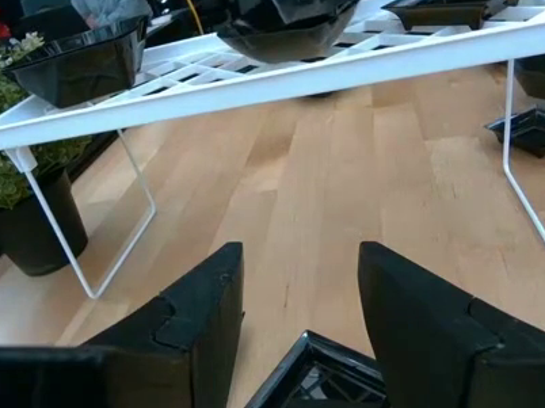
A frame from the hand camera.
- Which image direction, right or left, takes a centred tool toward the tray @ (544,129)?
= right
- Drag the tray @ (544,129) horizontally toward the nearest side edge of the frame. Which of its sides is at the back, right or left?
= left
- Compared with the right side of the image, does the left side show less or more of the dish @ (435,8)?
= less
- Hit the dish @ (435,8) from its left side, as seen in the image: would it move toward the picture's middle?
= no
